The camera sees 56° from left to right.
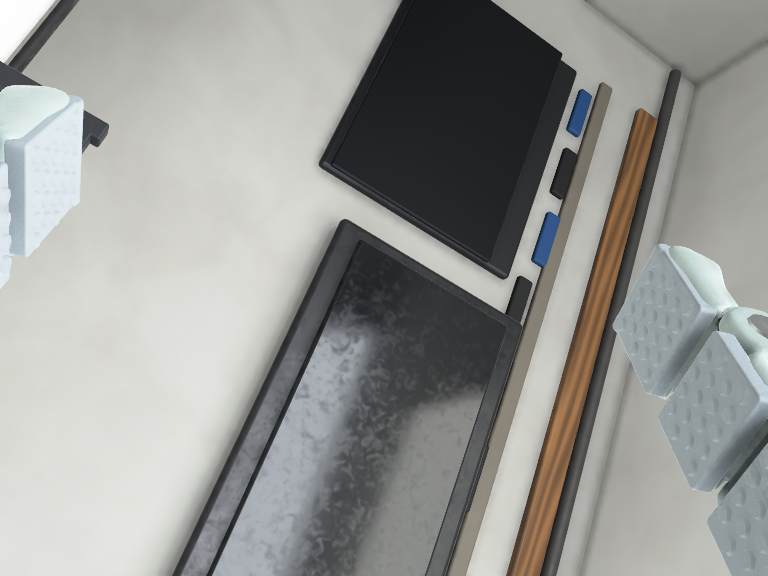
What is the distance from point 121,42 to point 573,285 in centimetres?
168.8

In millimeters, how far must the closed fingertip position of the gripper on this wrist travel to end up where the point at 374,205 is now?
2207

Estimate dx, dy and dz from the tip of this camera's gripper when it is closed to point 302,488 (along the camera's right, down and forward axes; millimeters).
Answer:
(-209, 534, 1732)

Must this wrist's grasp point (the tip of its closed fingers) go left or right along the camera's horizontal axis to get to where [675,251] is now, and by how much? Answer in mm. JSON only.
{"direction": "right", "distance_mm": 61}

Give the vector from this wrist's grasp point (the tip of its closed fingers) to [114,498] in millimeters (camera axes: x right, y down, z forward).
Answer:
(-663, 534, 1641)

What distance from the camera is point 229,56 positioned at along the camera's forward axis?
7.406ft

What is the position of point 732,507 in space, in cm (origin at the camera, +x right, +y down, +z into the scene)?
(5.4, 3.4, 11.2)

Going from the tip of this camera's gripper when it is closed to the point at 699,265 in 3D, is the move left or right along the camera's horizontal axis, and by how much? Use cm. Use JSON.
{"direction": "right", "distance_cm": 6.5}

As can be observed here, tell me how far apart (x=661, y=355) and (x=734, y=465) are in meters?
0.03

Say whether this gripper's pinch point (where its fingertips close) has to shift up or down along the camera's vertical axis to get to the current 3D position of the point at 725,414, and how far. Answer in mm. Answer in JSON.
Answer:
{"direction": "down", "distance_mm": 34}

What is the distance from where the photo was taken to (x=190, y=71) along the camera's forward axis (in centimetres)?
218.6

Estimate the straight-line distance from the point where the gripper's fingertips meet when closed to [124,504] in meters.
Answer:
1.85

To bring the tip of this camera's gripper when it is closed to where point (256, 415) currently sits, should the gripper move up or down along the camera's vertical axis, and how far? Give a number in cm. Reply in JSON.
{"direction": "down", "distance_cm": 34.9}

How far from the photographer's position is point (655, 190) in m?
2.94

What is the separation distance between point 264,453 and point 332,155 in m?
0.95

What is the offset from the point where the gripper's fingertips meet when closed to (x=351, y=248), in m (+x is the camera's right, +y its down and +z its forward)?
(-0.094, -0.104, 2.011)

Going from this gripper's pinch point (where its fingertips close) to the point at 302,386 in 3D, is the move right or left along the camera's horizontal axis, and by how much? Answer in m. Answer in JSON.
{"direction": "left", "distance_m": 0.217}

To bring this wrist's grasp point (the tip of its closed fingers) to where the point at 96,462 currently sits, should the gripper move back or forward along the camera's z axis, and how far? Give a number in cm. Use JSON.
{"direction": "forward", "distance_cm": 164.5}

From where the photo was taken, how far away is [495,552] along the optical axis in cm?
219.9

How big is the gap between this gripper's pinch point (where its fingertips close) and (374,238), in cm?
205.9
